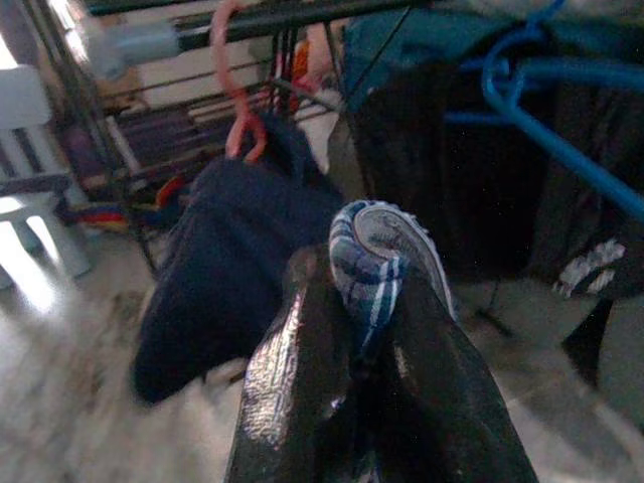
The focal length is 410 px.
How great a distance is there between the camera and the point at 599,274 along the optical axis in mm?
524

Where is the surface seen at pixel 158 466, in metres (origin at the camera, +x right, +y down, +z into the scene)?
(-0.338, 0.456, 0.823)

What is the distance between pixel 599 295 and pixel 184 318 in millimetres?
545

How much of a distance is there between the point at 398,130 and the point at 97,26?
369 mm

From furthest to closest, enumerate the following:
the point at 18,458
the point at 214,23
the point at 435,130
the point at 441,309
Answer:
the point at 18,458
the point at 435,130
the point at 214,23
the point at 441,309

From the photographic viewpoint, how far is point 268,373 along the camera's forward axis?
6.1cm

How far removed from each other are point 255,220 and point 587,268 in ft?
1.504

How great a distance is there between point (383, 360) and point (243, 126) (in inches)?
11.71

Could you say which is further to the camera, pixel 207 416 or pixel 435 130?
pixel 207 416

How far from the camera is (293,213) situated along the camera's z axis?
29.9cm

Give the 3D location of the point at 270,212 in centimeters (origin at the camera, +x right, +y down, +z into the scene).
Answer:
(-3.9, -2.0, 28.9)

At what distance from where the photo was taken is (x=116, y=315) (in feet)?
3.755

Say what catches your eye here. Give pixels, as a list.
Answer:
- pink hanger (233, 88)

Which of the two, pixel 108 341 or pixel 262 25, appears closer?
pixel 262 25

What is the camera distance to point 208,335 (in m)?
0.263

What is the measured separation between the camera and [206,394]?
0.933 meters

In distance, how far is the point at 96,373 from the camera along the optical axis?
0.993m

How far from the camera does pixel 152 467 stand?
2.696ft
